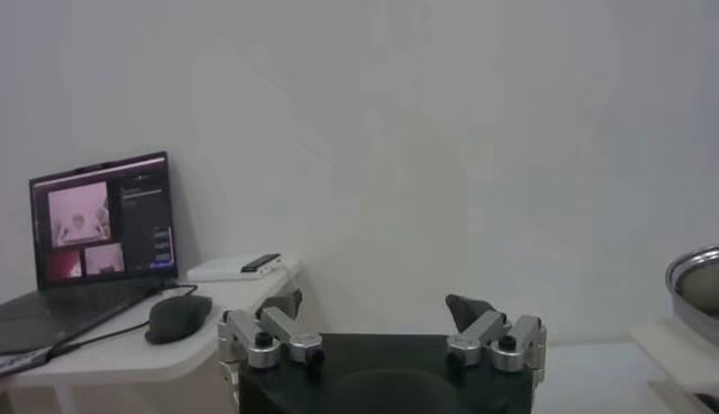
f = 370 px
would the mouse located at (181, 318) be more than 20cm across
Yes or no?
no
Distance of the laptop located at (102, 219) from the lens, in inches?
29.6in or so.
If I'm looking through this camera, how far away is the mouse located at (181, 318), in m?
The mouse located at (181, 318) sits about 0.448m away.
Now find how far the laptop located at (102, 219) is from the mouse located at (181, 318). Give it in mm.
About 449mm.
